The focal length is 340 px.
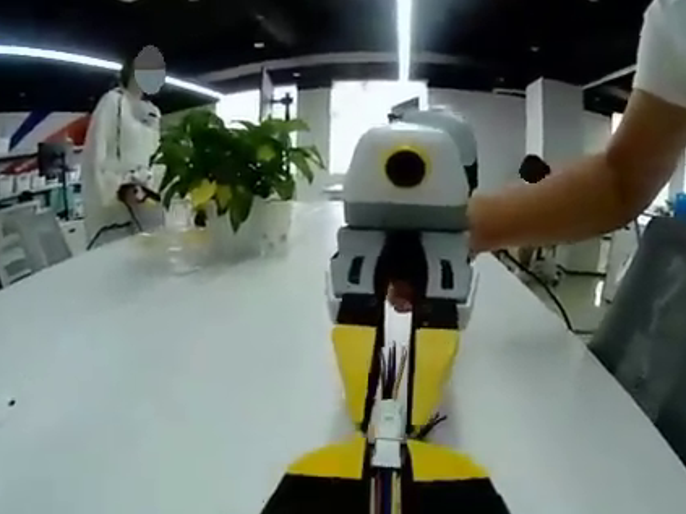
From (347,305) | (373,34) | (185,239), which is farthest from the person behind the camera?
(373,34)

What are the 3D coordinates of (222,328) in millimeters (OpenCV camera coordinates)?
(-145, 82, 384)

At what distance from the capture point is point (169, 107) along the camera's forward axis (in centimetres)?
544.5

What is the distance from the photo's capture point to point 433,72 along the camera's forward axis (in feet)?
17.081

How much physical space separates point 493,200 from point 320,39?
515.9cm

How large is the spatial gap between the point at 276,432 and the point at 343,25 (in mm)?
4881

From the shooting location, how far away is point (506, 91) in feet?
16.740

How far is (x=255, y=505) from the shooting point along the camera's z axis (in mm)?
154

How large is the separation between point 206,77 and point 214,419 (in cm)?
644.1

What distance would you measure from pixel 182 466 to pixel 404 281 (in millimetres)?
198

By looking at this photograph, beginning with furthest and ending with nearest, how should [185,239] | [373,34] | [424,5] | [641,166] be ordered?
1. [373,34]
2. [424,5]
3. [185,239]
4. [641,166]

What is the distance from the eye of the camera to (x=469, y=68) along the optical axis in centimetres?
481.8

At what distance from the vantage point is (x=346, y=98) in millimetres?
5586

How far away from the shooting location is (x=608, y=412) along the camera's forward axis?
0.194 m

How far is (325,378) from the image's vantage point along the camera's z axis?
0.936 ft

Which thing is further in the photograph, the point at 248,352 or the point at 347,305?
the point at 248,352

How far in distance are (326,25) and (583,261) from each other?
4.672 metres

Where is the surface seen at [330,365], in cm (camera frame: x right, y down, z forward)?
(-1.3, 9.9, 30.4)

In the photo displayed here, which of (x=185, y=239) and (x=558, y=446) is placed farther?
(x=185, y=239)

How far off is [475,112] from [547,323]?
589.3 centimetres

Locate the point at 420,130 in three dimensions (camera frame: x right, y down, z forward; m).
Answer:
(0.044, -0.075, 0.188)

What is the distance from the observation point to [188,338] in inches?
14.05
